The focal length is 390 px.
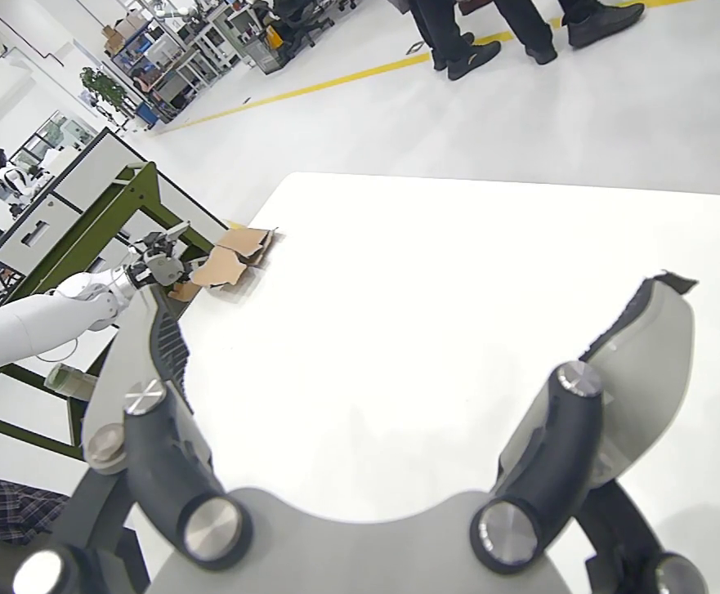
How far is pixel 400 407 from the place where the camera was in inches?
14.91

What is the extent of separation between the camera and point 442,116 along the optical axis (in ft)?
5.674

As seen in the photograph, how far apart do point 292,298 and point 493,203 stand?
0.309 metres

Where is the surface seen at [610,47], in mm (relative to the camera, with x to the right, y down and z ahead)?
(966, -961, 1316)

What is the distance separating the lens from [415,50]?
2.222m

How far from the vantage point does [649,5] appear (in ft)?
4.247

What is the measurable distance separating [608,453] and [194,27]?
5290mm

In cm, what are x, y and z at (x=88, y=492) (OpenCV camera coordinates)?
(-5.3, 3.8, 7.9)

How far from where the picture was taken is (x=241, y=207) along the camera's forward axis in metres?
2.449

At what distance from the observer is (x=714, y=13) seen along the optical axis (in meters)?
1.086

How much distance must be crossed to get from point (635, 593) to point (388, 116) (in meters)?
2.219

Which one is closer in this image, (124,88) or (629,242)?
(629,242)

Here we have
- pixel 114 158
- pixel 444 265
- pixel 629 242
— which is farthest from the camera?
pixel 114 158

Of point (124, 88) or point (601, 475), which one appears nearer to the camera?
point (601, 475)

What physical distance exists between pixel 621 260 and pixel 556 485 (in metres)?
0.315

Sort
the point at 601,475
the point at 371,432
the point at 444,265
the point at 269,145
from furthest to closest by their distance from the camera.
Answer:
the point at 269,145, the point at 444,265, the point at 371,432, the point at 601,475

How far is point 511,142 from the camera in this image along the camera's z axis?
1379 millimetres

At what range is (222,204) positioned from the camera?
266.3 centimetres

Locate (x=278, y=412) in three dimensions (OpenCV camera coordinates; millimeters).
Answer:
(-96, 133, 479)

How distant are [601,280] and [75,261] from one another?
41.04 inches

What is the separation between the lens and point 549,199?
1.265 ft

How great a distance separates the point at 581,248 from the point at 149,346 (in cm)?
35.3

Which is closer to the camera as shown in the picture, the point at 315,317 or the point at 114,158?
the point at 315,317
